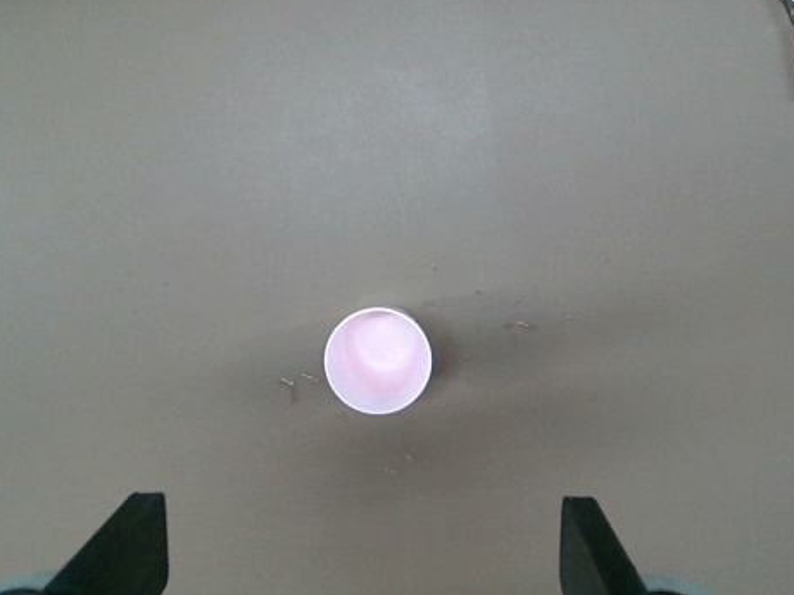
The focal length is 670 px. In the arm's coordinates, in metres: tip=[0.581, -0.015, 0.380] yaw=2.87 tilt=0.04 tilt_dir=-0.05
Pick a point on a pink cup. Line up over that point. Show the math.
Pink cup: pixel (378, 350)
Spot straight below the gripper: (417, 288)
Error right in the image: about -0.032 m
Error up in the image: about -0.049 m
Image right, in the arm's axes = (cos(yaw), sin(yaw)) = (cos(2.87), sin(2.87)) = (-0.963, 0.268)
Image up, in the arm's axes = (-sin(yaw), cos(yaw)) = (-0.268, -0.963)
Move = error right * image right + error up * image up = -0.032 * (-0.963, 0.268) + (-0.049) * (-0.268, -0.963) = (0.044, 0.039) m
New position = tip + move = (0.581, -0.015) + (0.044, 0.039) = (0.625, 0.024) m
Length of the move = sqrt(0.044^2 + 0.039^2) = 0.059 m
Already lined up (within 0.02 m)? 0.059 >= 0.02, so no
